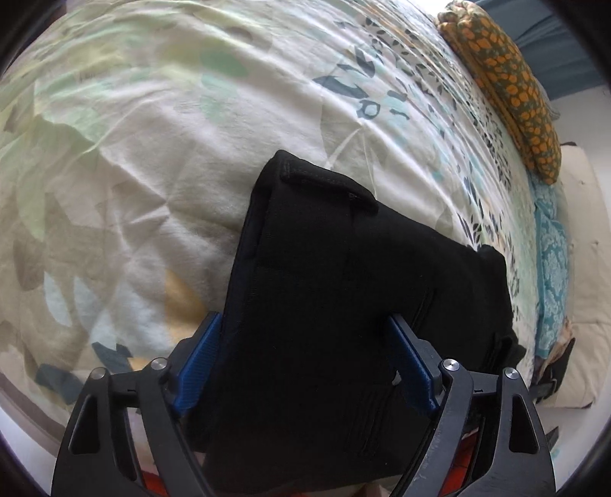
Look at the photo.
Are the camera and the point at (275, 306) separated by more than 3 in? Answer in JSON.
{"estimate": true}
the black pants seen at (344, 306) further than 3 in from cam
Answer in JSON.
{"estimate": true}
what depth is the point at (297, 265) at
In inches, please. Answer in JSON.
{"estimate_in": 4.1}
What distance separates the floral bed cover seen at (153, 153) from the camera (inches)? Answer in JSON.
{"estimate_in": 3.7}
Given the point at (356, 408) and the point at (122, 337), return the one closer to the camera. Answer in JSON.
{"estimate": "point at (122, 337)"}
